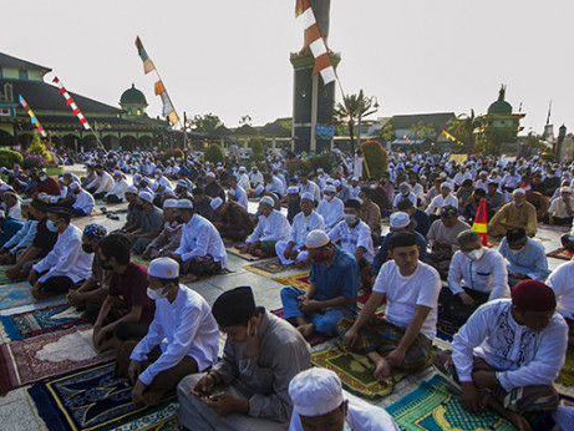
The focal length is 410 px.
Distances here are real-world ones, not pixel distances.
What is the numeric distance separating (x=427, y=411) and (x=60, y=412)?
8.43ft

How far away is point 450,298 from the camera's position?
4.65 metres

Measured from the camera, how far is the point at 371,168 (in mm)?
17924

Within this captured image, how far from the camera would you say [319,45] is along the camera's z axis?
10510mm

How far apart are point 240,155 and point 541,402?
38246 millimetres

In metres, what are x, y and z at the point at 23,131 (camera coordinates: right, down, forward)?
(-18.58, -5.89, 27.53)

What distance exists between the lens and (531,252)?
4870 millimetres

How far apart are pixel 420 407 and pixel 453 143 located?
1981 inches

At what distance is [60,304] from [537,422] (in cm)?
470

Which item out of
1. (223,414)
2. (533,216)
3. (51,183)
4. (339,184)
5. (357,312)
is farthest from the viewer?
(339,184)

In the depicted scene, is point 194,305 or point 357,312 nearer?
point 194,305

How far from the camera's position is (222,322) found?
2270mm

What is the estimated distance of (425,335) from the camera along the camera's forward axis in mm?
3392

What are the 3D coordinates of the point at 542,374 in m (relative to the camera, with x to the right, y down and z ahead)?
(1.57, 0.98, 2.60)

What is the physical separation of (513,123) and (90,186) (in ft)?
200

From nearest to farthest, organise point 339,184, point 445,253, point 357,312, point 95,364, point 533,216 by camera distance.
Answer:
point 95,364
point 357,312
point 445,253
point 533,216
point 339,184

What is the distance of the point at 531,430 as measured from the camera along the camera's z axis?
265cm

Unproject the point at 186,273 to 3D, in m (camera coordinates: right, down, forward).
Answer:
(-1.44, 0.82, 5.69)

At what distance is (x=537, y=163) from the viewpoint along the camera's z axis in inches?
1016

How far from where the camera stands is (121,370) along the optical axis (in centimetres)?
320

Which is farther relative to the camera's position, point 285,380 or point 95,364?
point 95,364

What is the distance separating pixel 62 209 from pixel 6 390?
7.70 feet

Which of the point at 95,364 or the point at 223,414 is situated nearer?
the point at 223,414
